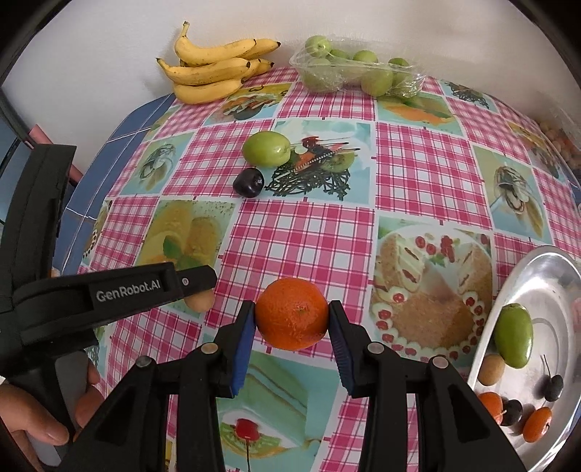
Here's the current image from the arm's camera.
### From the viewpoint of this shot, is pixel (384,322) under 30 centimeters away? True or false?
true

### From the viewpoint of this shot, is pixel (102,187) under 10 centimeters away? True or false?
false

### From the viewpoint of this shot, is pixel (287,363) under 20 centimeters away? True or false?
true

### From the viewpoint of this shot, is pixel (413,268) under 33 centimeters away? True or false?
true

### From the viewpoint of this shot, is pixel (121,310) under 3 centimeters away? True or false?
false

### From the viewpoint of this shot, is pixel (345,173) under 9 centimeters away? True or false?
false

